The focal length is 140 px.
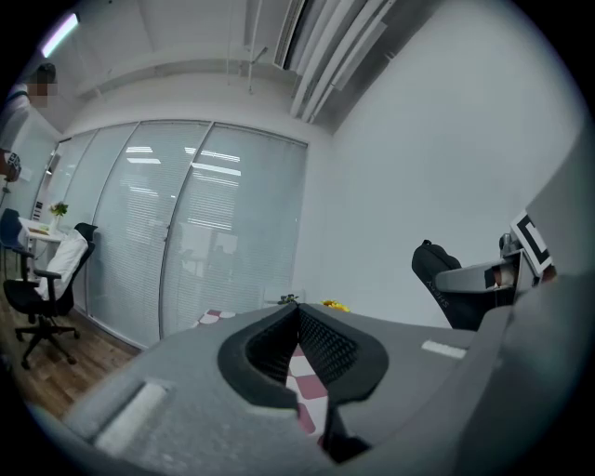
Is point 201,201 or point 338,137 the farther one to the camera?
point 338,137

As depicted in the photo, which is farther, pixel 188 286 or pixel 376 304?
pixel 188 286

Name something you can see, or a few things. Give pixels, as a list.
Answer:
- pouch (435, 271)

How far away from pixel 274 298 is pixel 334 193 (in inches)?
41.54

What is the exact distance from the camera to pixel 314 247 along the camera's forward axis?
4.048 feet

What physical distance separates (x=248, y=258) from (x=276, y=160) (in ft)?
3.174

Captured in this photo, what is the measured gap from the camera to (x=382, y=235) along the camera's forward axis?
26.56 inches

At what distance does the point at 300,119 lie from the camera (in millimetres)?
1415

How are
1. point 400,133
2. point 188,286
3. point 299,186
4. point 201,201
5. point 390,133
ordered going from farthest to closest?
point 299,186, point 201,201, point 188,286, point 390,133, point 400,133

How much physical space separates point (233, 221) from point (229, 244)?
19.2 centimetres

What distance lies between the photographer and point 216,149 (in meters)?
1.099

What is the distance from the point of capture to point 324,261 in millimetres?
1197

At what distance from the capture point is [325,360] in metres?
0.066

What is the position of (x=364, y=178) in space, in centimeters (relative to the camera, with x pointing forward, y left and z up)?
(87.3, -45.7, 40.5)

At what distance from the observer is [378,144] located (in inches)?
30.05

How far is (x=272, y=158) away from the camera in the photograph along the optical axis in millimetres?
1260

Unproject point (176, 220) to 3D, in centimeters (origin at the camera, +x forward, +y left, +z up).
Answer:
(92.7, 99.6, 13.7)

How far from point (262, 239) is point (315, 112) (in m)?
1.552
